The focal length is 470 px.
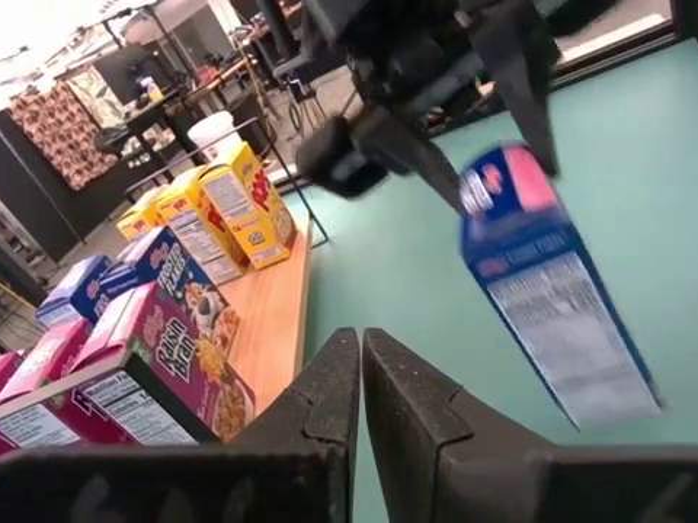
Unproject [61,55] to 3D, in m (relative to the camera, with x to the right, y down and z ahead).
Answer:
(-2.951, -2.115, 4.625)

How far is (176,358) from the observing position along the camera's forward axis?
11.09 inches

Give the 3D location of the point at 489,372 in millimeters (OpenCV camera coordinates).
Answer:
(96, 77, 332)

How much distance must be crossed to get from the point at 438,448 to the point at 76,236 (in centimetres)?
600.0

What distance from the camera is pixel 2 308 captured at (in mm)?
3374

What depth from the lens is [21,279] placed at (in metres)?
3.260

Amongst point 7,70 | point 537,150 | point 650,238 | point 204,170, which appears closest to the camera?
point 537,150

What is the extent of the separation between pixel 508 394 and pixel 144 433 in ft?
0.741

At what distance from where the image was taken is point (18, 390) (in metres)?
0.261

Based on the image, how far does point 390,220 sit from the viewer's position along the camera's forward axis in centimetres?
57.7

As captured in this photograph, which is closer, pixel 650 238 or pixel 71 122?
pixel 650 238

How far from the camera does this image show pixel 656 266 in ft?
1.111

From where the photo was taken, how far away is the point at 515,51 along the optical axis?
0.735 feet

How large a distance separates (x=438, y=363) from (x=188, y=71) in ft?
15.887

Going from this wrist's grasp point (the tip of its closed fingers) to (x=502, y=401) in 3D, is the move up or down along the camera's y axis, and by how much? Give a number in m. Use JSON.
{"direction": "down", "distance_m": 0.070}

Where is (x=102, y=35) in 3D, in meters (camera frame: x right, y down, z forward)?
(-2.551, -2.340, 4.693)

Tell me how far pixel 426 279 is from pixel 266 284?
16.9 cm

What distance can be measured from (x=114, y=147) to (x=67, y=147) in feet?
2.109

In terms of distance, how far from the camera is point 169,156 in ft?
15.583

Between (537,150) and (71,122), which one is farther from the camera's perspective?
(71,122)

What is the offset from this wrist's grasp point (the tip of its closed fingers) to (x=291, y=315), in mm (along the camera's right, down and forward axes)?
(-55, 29, 316)

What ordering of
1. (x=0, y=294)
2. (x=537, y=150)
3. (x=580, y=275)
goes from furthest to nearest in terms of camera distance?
(x=0, y=294), (x=537, y=150), (x=580, y=275)

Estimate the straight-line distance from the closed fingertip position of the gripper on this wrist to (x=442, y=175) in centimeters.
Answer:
15.5

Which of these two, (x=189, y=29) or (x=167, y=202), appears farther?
(x=189, y=29)

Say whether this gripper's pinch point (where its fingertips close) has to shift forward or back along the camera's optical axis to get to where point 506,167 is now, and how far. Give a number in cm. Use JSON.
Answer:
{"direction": "forward", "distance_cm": 10.1}

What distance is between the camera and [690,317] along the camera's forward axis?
296mm

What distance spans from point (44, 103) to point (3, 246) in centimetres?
230.5
